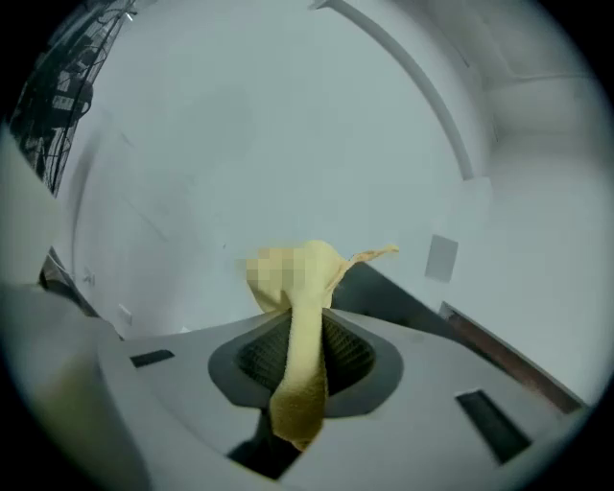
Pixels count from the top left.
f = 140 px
By how much does the camera's distance to the spot at [317, 115] exceed its distance to the cloth at [302, 316]? Tell me briefly.
Answer: Depth difference is 26.6 cm.
By how much does the camera's distance to the spot at [424, 200] exceed its distance to the spot at [352, 182]? Tell me briefly.
Answer: Depth difference is 10.3 cm.
Length of the straight line joining the spot at [317, 115] and the cloth at [302, 316]? Tell me briefly.
Answer: The distance is about 52.2 cm.
How far is the spot at [424, 200] located from the spot at [303, 109]? Tell me briefly.
Answer: roughly 62.5 cm
